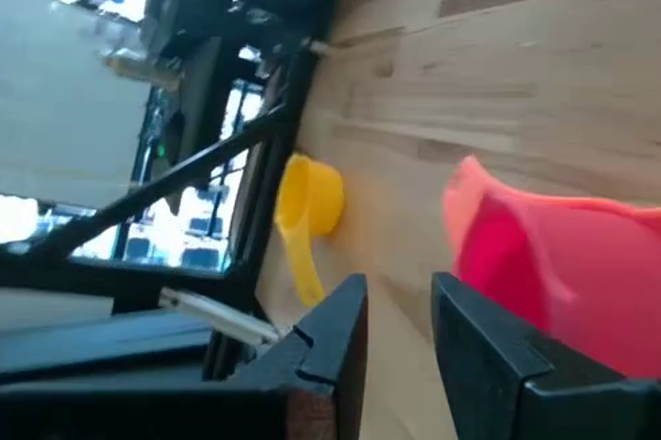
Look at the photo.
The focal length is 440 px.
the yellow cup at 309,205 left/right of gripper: Left.
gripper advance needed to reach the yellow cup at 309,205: 9.9 inches.
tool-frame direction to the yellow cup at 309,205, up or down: Down.
